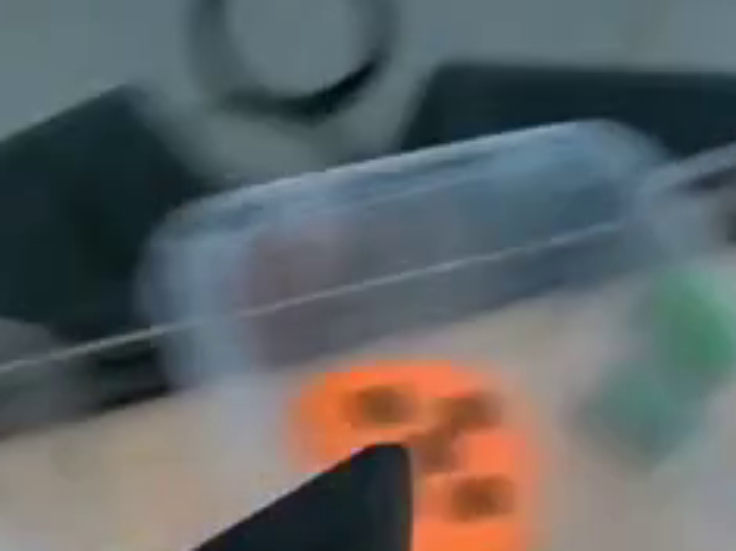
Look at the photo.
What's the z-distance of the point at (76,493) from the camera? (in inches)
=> Its depth is about 15.7 inches.
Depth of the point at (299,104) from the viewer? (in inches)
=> Maybe 64.5 inches.
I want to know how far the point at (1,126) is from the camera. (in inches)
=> About 57.8 inches from the camera.
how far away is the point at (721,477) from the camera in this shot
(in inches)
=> 19.1 inches, roughly.
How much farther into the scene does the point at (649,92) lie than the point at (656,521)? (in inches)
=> 22.1 inches, approximately.
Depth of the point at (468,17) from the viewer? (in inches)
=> Depth: 73.8 inches.
